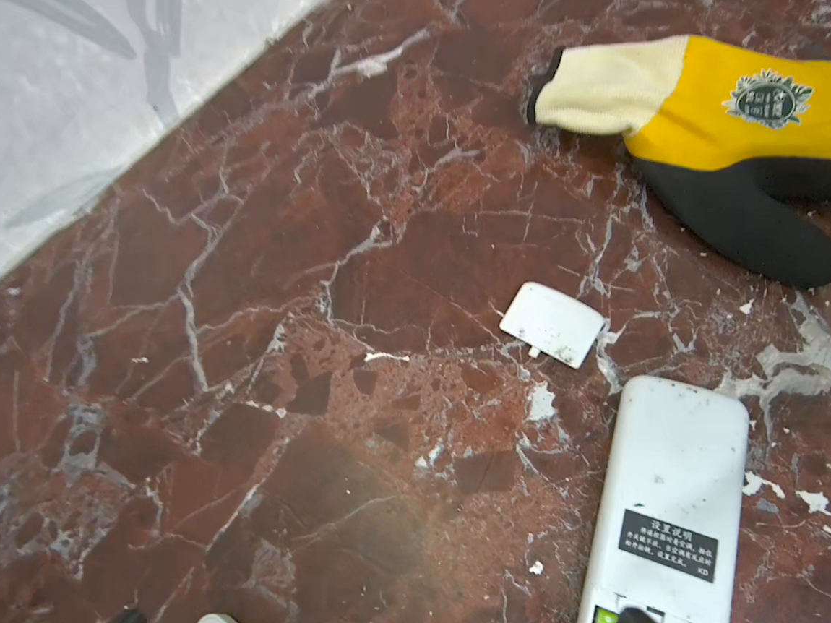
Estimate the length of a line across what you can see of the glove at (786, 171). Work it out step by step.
True size ~ 12.4 cm
Edge pixels: (771, 277), (802, 61)
Size in the image = sqrt((802 - 771)**2 + (277 - 61)**2) = 218 px
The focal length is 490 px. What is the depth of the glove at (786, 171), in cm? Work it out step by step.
Depth = focal length * true size / size in the image = 490 * 12.4 / 218 = 27.9 cm
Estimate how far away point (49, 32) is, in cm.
35.6
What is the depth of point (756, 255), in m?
0.26
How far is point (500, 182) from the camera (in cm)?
32.5
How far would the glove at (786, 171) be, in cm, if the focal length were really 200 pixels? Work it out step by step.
Depth = focal length * true size / size in the image = 200 * 12.4 / 218 = 11.4 cm
